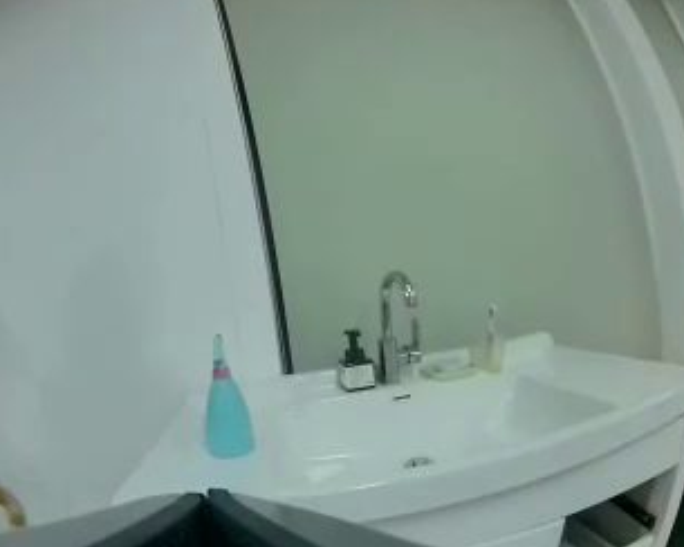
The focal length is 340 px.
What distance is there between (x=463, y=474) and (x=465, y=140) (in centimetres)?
107.2

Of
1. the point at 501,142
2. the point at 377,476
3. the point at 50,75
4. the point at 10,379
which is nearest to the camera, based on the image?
the point at 377,476

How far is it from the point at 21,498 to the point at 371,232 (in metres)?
1.487

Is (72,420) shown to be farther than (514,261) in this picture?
No

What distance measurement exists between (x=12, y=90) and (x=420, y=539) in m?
1.629

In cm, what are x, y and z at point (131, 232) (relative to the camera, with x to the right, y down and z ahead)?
(-55.4, -13.1, 79.8)

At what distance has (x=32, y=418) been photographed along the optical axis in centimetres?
67.6

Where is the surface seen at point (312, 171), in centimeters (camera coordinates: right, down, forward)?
(-7.9, -31.4, 105.9)

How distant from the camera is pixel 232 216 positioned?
854mm

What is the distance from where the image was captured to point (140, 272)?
2.601 ft

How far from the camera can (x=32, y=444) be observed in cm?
66.4

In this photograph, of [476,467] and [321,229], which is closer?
[476,467]

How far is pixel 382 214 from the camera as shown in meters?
1.088

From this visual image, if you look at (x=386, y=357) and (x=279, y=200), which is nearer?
(x=386, y=357)

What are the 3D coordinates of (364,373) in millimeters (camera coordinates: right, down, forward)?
(59, 227, 788)

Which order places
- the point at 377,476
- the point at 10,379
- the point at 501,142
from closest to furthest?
1. the point at 377,476
2. the point at 10,379
3. the point at 501,142

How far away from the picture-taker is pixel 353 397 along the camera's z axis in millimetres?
768

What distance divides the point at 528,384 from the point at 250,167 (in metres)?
0.871

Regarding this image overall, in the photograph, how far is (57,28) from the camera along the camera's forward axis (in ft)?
2.658

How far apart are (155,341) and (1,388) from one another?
604mm

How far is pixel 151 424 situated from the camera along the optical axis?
0.757m

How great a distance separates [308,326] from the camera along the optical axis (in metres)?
1.010

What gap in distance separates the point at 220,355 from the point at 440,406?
526 mm
